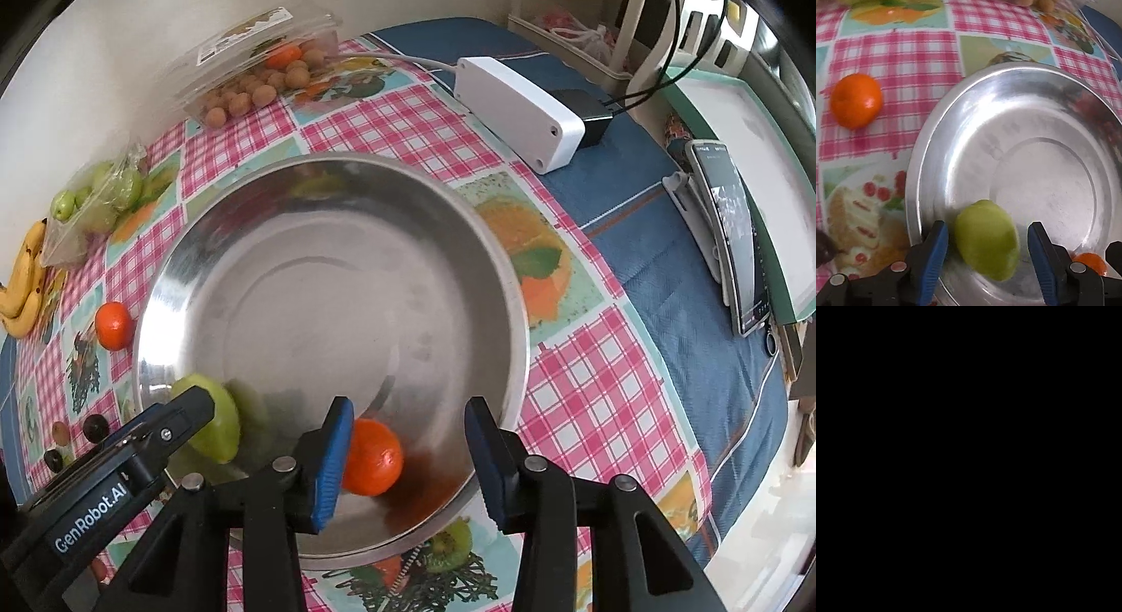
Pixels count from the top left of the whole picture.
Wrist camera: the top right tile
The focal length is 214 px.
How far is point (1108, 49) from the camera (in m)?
0.290
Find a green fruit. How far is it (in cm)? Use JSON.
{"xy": [987, 239], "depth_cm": 12.0}
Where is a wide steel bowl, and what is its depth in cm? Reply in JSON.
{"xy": [1052, 88], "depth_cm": 17.9}
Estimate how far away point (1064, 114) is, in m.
0.194
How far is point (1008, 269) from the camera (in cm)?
12.1
